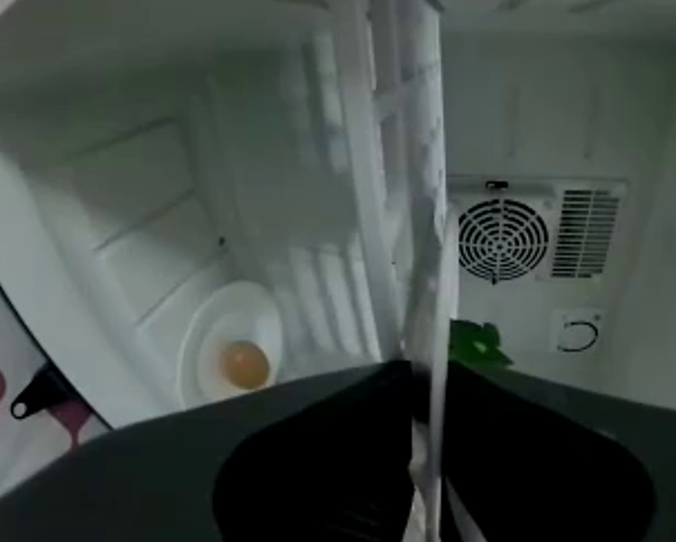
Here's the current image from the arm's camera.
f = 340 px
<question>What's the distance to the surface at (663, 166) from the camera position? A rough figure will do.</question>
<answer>about 6 inches</answer>
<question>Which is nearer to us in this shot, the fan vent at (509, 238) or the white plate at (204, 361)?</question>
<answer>the fan vent</answer>
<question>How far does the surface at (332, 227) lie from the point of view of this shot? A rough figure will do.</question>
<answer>about 12 inches</answer>
